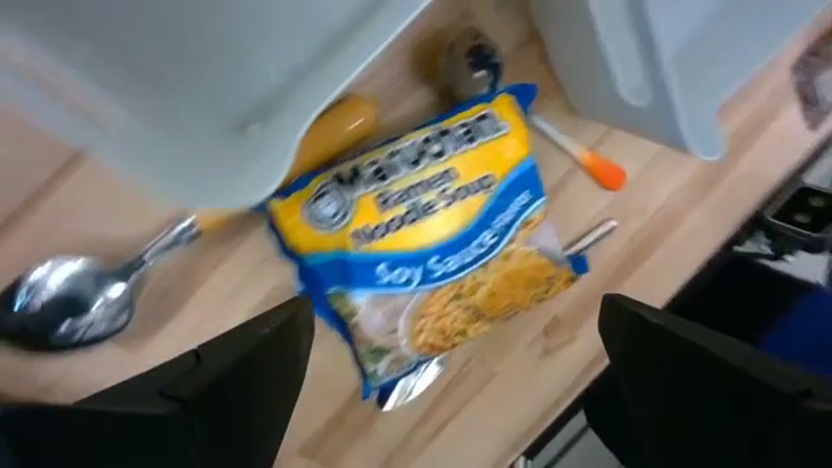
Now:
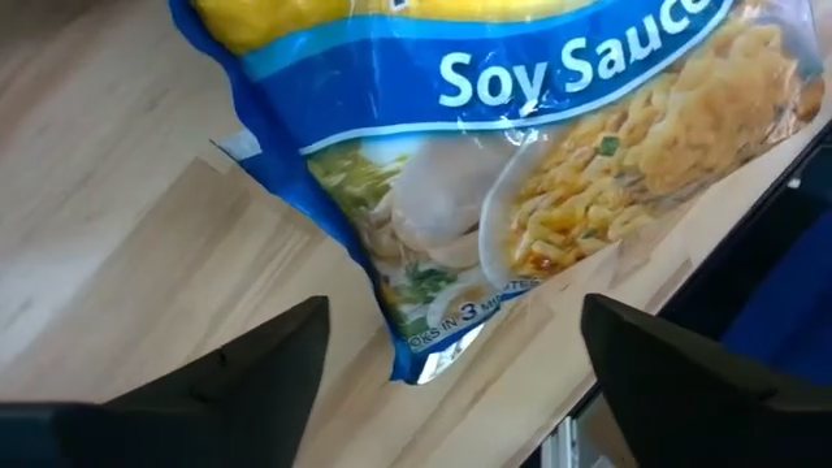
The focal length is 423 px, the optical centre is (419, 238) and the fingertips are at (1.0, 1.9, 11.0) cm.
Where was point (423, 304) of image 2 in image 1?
[375, 363]
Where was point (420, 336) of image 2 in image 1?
[374, 379]
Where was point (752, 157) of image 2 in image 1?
[543, 299]
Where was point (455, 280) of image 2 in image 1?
[390, 352]
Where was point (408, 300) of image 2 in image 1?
[368, 360]
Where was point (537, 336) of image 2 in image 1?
[488, 385]
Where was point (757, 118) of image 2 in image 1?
[537, 283]
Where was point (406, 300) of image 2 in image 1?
[367, 360]
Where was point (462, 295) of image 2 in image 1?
[394, 360]
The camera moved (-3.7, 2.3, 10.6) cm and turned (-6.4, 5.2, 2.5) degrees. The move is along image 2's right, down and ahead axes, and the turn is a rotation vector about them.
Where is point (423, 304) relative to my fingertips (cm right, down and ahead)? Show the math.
Match in image 1: (375, 363)
Lens distortion: small
Without the rotation = (375, 363) rotated by (6.4, -5.2, -2.5) degrees = (342, 317)
Disparity in x = 342 - 423 = -81 px
Pixels from centre = 342 - 419 = -77 px
Depth = (focal length · move right - pixels from centre · move ahead) / disparity = (423 · (-3.7) - (-77) · 10.6) / (-81) = (-1565.1 - (-816.2)) / (-81) = -748.9 / (-81) = 9.2 cm
Right of the camera = (x - centre x) · depth / focal length = (423 - 419) · 9.2 / 423 = 0.1 cm
Down from the camera = (y - centre y) · depth / focal length = (304 - 238) · 9.2 / 423 = 1.4 cm
From the fingertips = (right, down, depth) - fingertips = (0.1, 1.4, 9.2) - (1.0, 1.9, 11.0) = (-0.9, -0.5, -1.8) cm
If I closed now, would that point be between the fingertips? yes
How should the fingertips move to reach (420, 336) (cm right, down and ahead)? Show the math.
Match in image 1: (374, 379)
Lens distortion: small
Without the rotation = (374, 379) rotated by (6.4, -5.2, -2.5) degrees = (342, 332)
Disparity in x = 342 - 420 = -78 px
Pixels from centre = 342 - 419 = -77 px
Depth = (focal length · move right - pixels from centre · move ahead) / disparity = (423 · (-3.7) - (-77) · 10.6) / (-78) = (-1565.1 - (-816.2)) / (-78) = -748.9 / (-78) = 9.6 cm
Right of the camera = (x - centre x) · depth / focal length = (420 - 419) · 9.6 / 423 = 0.0 cm
Down from the camera = (y - centre y) · depth / focal length = (336 - 238) · 9.6 / 423 = 2.2 cm
From the fingertips = (right, down, depth) - fingertips = (0.0, 2.2, 9.6) - (1.0, 1.9, 11.0) = (-1.0, 0.3, -1.4) cm
If I closed now, would that point be between the fingertips? yes
